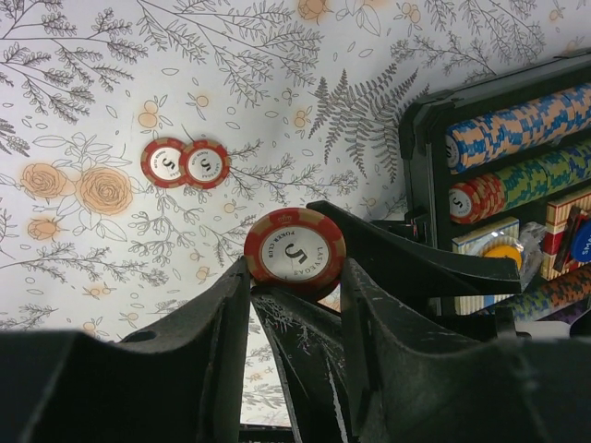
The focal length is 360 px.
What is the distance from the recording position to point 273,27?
26.4 cm

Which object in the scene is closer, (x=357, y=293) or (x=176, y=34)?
(x=357, y=293)

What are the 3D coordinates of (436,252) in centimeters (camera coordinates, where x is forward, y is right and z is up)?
(20.8, 7.8, -1.7)

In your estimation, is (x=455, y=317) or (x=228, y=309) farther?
(x=455, y=317)

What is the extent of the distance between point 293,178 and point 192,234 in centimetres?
10.0

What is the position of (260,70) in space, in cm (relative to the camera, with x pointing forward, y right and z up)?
(27.4, -3.0, 11.5)

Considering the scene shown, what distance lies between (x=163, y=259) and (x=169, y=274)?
1.6 centimetres

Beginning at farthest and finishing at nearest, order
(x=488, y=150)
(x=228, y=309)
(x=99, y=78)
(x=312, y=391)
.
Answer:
(x=488, y=150), (x=99, y=78), (x=312, y=391), (x=228, y=309)

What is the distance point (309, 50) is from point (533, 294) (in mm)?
334

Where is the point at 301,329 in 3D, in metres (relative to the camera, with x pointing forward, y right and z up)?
(0.140, 0.000, -0.041)

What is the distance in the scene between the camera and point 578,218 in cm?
34.0

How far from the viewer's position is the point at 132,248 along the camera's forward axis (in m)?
0.303

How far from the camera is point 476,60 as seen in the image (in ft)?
1.047

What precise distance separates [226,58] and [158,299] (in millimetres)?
215

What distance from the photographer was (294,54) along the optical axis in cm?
27.6

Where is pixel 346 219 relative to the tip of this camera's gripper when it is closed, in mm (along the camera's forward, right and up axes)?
(50, 27, 21)

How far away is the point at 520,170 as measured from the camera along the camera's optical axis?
12.07 inches

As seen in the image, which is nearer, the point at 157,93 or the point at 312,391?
the point at 312,391

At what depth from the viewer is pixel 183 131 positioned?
10.87 inches

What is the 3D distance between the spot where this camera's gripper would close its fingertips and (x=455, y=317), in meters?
0.115

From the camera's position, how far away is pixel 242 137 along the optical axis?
29.0 centimetres

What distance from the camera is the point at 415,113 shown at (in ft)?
0.949

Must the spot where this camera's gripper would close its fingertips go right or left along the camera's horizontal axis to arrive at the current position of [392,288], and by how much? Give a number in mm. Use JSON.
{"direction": "right", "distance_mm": 56}

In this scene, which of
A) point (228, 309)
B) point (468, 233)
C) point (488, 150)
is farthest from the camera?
point (468, 233)

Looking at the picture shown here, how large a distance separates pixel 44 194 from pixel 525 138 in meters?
0.372

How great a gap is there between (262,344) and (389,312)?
3.3 cm

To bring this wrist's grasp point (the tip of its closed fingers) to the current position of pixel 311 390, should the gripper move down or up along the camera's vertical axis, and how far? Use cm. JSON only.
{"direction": "down", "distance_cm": 5.6}
